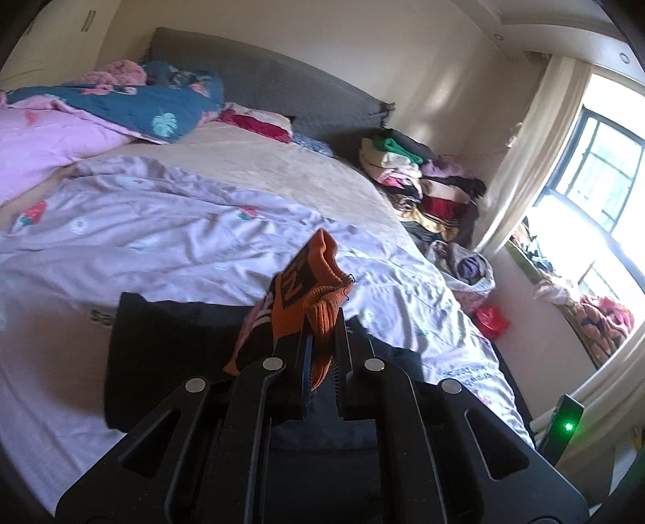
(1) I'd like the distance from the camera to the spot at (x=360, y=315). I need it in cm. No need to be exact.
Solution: 46 centimeters
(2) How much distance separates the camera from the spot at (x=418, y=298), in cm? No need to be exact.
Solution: 63 centimeters
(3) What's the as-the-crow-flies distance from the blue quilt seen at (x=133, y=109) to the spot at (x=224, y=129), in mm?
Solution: 697 millimeters
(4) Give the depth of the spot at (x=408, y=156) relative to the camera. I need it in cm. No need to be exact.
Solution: 158 centimeters
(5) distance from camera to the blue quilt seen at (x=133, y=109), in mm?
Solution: 528 millimeters
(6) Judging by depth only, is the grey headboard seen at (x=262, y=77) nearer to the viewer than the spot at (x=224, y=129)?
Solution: no
